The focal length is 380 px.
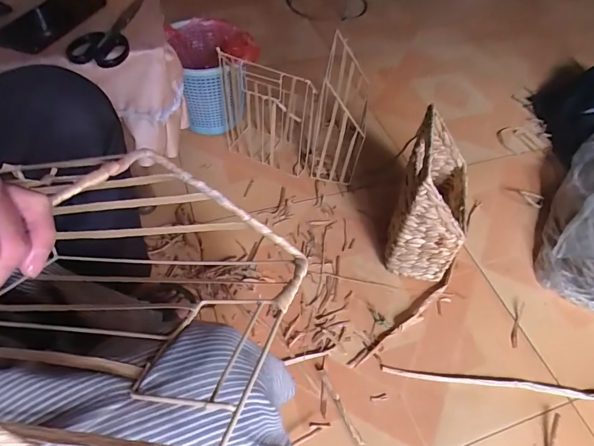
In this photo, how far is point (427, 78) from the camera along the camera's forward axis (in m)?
1.268

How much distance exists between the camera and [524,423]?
684 millimetres

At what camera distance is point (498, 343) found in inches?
30.30

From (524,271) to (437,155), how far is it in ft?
1.116

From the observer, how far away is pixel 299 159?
1022mm

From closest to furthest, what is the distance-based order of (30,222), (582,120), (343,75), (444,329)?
(30,222) → (444,329) → (343,75) → (582,120)

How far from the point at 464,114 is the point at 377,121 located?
1.118 ft

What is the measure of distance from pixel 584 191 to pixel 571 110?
0.416 meters

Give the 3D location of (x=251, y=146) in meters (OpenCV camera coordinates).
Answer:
(-0.131, -0.222, 1.110)

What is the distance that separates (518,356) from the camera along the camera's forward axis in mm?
756

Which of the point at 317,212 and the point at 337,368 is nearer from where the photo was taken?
the point at 337,368

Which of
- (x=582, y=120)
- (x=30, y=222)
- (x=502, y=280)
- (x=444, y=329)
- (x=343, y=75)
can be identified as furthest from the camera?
(x=582, y=120)

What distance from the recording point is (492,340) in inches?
30.37

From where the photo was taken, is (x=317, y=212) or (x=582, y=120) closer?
(x=317, y=212)

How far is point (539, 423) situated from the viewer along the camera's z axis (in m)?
0.686

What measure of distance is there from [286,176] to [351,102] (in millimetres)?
289

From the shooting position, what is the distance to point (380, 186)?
3.252ft

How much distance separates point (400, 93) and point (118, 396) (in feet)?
4.122

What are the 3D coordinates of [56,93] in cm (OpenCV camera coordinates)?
(-26.0, -14.0, 41.5)

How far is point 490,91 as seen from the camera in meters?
1.278

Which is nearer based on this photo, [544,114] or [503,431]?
[503,431]

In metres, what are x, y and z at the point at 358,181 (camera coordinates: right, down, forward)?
(0.166, -0.112, 1.028)

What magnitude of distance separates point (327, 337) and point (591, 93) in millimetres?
1112
